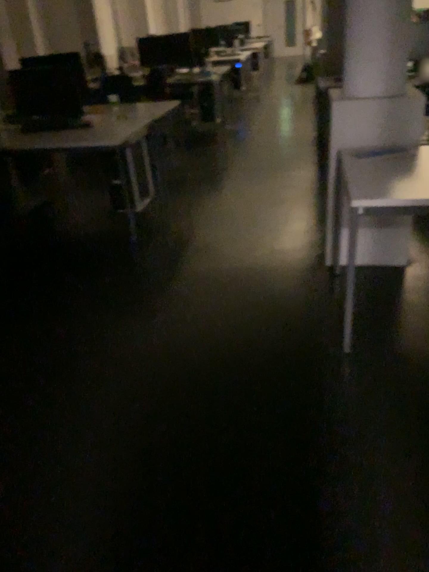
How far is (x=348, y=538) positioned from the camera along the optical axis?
4.69 feet

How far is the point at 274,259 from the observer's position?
312cm

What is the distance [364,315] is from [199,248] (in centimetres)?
135

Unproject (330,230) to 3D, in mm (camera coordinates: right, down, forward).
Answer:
(792, -335, 3258)

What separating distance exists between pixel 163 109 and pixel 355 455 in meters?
3.62

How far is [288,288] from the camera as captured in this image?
278 cm

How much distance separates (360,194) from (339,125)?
0.88 metres

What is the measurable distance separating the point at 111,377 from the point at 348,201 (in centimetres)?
129

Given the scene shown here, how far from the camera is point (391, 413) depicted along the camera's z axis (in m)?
1.85

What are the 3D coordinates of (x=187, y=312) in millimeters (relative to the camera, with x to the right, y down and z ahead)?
(-140, 180, 2619)

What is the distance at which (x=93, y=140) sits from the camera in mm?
3436

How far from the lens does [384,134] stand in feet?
8.37

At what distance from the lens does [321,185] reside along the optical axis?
426 cm

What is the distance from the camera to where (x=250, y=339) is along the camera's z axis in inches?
92.8

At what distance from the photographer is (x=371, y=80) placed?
2520 mm

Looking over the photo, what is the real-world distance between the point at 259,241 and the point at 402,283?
1.07 meters

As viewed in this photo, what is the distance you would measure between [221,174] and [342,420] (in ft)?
11.3

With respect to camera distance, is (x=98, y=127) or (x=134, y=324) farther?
(x=98, y=127)

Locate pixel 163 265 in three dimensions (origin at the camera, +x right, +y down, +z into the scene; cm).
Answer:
(-33, -9, 318)
